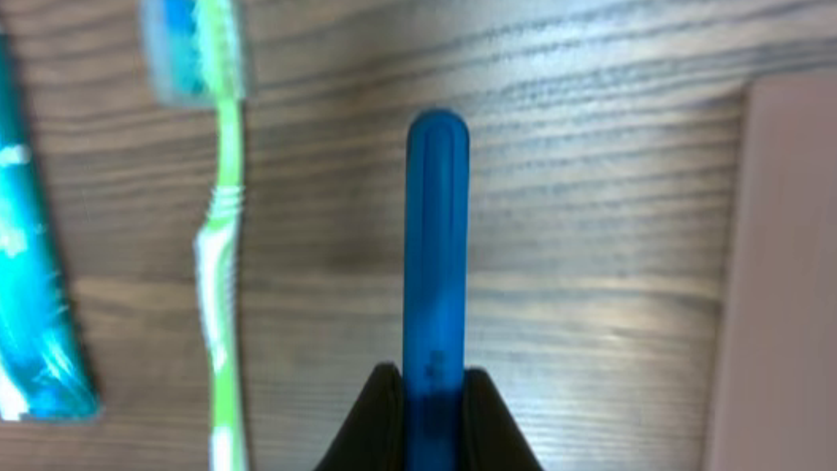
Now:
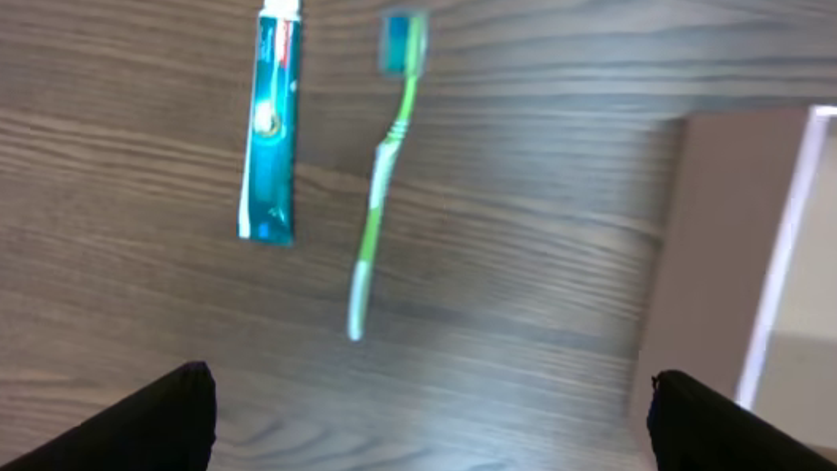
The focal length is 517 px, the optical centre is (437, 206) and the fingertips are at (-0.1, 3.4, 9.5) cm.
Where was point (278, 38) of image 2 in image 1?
out of view
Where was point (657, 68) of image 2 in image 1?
[680, 7]
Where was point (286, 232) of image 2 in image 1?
[82, 399]
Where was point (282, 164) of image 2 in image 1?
[37, 294]
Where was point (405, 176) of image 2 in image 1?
[266, 272]
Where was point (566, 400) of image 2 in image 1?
out of view
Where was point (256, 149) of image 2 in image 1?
out of view
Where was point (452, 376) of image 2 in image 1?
out of view
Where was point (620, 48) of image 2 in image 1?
out of view
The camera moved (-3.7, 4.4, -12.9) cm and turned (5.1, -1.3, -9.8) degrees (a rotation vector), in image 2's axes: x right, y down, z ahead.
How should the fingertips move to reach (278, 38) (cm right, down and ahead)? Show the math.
In image 1: out of view, so can't triangulate
Depth ≈ 26.8 cm
Right of the camera = (x - centre x) * depth / focal length = (278 - 437) * 26.8 / 517 = -8.2 cm
Down from the camera = (y - centre y) * depth / focal length = (38 - 206) * 26.8 / 517 = -8.7 cm
From the fingertips = (right, down, depth) - fingertips = (-8.2, -8.7, 26.8) - (-0.1, 3.4, 9.5) = (-8.1, -12.1, 17.3) cm
Between the fingers? no
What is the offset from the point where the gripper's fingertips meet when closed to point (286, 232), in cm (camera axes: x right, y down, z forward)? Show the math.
In image 1: (82, 399)
Lens distortion: small
With the camera's turn undone = (82, 399) rotated by (-5.1, 1.3, 9.8) degrees = (56, 385)
Parallax in x = 56 - 286 = -230 px
Pixels from centre = 56 - 437 = -381 px
Depth = (focal length * move right - pixels from centre * move ahead) / parallax = (517 * (-3.7) - (-381) * (-12.9)) / (-230) = (-1912.9 - 4914.9) / (-230) = -6827.8 / (-230) = 29.7 cm
Right of the camera = (x - centre x) * depth / focal length = (286 - 437) * 29.7 / 517 = -8.7 cm
Down from the camera = (y - centre y) * depth / focal length = (232 - 206) * 29.7 / 517 = 1.5 cm
From the fingertips = (right, down, depth) - fingertips = (-8.7, 1.5, 29.7) - (-0.1, 3.4, 9.5) = (-8.6, -1.9, 20.2) cm
Between the fingers? no
